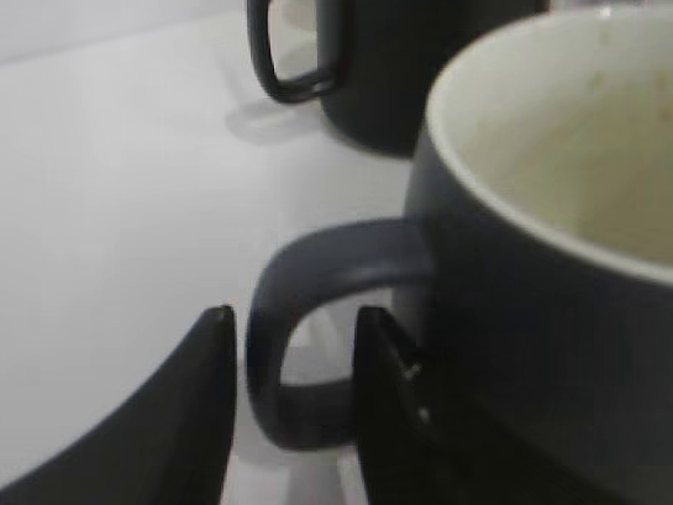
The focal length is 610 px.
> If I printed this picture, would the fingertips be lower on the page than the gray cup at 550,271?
Yes.
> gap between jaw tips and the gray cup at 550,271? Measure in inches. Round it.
2 inches.
